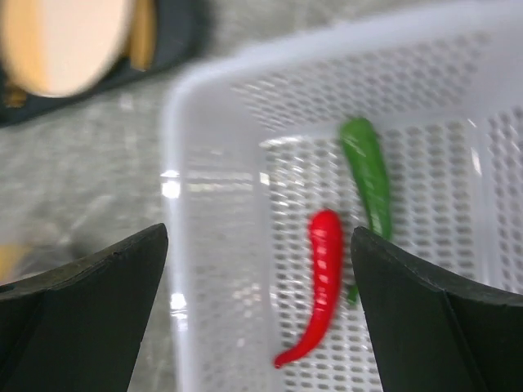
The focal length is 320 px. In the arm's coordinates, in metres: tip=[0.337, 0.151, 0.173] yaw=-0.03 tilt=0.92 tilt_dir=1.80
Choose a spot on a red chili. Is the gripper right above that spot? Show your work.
Red chili: pixel (325, 277)
Where the gripper would land: (313, 215)
Gap right in the image ≈ 0.011 m
Gap up in the image ≈ -0.052 m
Image right, in the arm's axes = (cos(yaw), sin(yaw)) = (cos(-0.03), sin(-0.03)) = (1.000, -0.030)
Image up, in the arm's axes = (-sin(yaw), cos(yaw)) = (0.030, 1.000)
Move = gap right · image right + gap up · image up = 0.011 · (1.000, -0.030) + (-0.052) · (0.030, 1.000) = (0.009, -0.052) m
Target = tip + move = (0.337, 0.151) + (0.009, -0.052) = (0.346, 0.099) m
Distance to move = √(0.009² + (-0.052)²) = 0.053 m
Lined up (within 0.02 m)? 0.053 ≥ 0.02, so no
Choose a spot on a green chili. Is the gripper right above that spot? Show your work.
Green chili: pixel (368, 175)
Where the gripper would land: (313, 215)
Gap right in the image ≈ 0.045 m
Gap up in the image ≈ 0.034 m
Image right, in the arm's axes = (cos(yaw), sin(yaw)) = (cos(-0.03), sin(-0.03)) = (1.000, -0.030)
Image up, in the arm's axes = (-sin(yaw), cos(yaw)) = (0.030, 1.000)
Move = gap right · image right + gap up · image up = 0.045 · (1.000, -0.030) + 0.034 · (0.030, 1.000) = (0.046, 0.033) m
Target = tip + move = (0.337, 0.151) + (0.046, 0.033) = (0.383, 0.184) m
Distance to move = √(0.046² + 0.033²) = 0.057 m
Lined up (within 0.02 m)? 0.057 ≥ 0.02, so no
